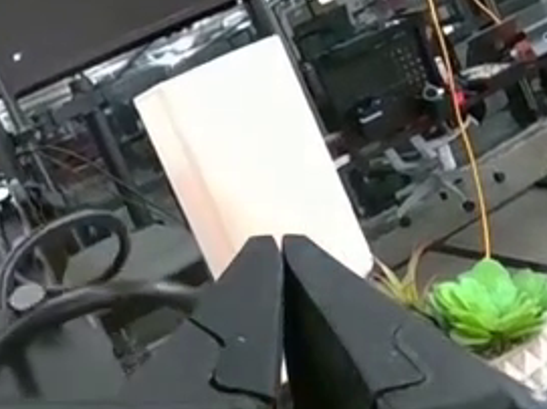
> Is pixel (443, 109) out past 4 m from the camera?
No
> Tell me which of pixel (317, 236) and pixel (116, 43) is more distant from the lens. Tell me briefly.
The more distant is pixel (116, 43).
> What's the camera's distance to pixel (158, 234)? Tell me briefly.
About 1.48 m from the camera.
